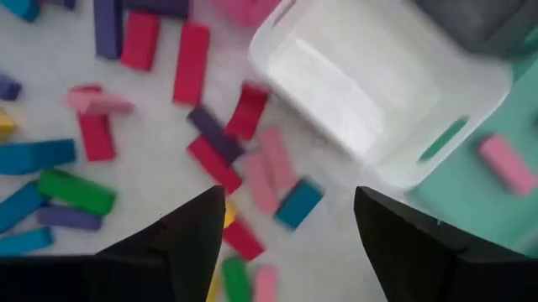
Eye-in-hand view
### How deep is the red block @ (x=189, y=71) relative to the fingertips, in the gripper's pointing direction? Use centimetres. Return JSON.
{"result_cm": 22.2}

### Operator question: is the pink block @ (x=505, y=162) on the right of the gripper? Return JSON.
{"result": true}

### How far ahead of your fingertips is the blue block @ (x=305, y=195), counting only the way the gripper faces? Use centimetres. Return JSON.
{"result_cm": 18.5}

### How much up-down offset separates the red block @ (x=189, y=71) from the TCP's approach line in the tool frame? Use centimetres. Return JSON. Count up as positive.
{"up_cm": 3.2}

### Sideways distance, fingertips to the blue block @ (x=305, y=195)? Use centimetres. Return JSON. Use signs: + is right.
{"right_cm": 3.3}

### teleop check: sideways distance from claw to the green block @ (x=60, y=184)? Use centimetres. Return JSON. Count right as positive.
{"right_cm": -26.5}

